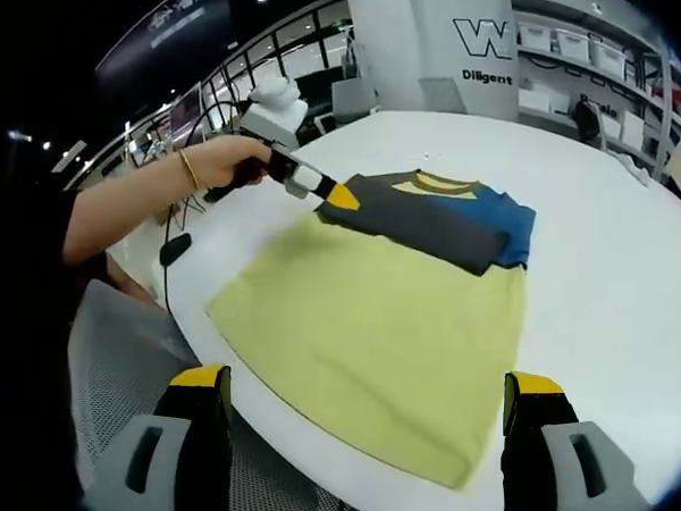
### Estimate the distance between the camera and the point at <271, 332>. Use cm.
25.6 cm

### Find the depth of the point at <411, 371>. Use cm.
18.7 cm

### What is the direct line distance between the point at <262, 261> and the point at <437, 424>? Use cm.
31.3 cm

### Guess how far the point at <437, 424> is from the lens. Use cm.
14.5 cm

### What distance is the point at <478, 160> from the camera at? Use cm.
45.3 cm

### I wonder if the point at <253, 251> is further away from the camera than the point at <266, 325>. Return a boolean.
true

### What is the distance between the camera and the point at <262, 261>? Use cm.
35.5 cm

